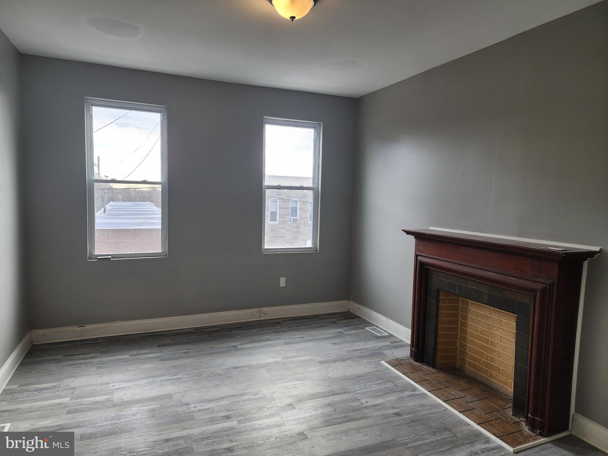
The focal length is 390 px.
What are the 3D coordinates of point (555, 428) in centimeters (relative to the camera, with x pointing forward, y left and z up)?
(245, -158, -126)

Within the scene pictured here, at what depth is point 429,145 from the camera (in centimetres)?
370

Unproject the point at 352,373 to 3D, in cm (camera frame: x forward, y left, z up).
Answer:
(326, -41, -122)

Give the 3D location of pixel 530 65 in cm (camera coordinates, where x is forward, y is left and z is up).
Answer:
(275, -160, 115)

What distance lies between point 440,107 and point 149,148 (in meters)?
2.90

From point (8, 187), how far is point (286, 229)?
2708 mm

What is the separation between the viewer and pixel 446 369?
3352 millimetres

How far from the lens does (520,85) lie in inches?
112

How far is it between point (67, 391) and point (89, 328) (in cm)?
113

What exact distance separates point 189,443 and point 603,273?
2.66 meters

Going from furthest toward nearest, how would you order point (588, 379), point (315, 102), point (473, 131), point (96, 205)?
point (315, 102)
point (96, 205)
point (473, 131)
point (588, 379)

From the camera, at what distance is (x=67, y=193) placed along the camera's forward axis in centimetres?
373

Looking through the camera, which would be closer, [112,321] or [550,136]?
[550,136]

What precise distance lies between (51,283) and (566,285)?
4262 millimetres

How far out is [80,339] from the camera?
3840 millimetres

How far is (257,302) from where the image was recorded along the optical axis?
459 cm

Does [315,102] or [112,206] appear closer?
[112,206]

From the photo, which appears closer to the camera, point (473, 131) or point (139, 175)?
point (473, 131)

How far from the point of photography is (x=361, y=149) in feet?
15.7

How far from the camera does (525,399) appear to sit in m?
2.54

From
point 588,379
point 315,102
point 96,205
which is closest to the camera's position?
point 588,379

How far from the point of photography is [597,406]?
2383 mm

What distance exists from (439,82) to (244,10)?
1914mm
